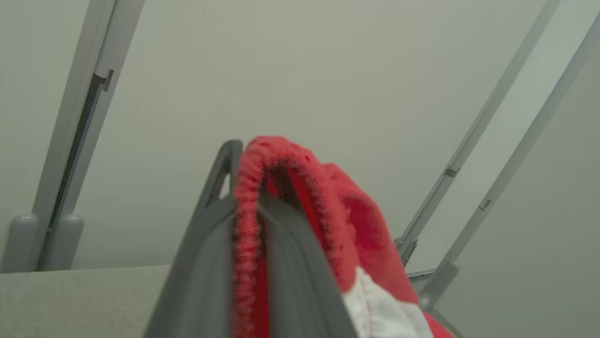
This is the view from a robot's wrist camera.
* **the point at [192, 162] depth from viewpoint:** 26.1 inches
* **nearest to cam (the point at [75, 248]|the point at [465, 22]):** the point at [75, 248]
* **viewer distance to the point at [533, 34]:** 42.5 inches
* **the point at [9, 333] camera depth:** 10.3 inches
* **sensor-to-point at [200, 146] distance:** 25.7 inches
